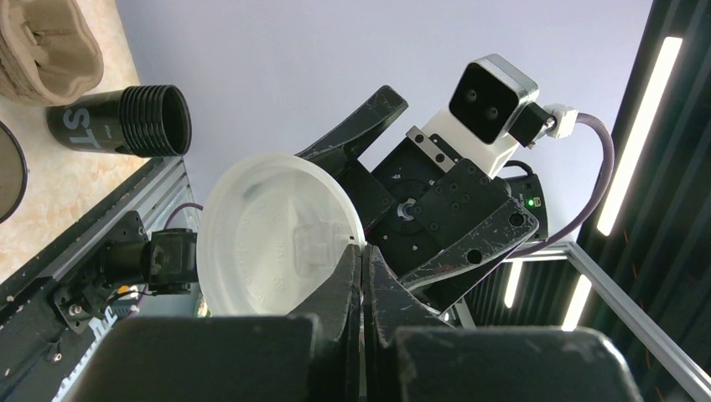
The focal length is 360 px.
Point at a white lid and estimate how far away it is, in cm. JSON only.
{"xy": [280, 222], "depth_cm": 16.1}
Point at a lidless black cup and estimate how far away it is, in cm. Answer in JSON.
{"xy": [132, 121], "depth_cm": 41.5}
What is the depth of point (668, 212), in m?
1.978
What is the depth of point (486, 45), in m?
0.692
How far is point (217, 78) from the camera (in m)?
0.699
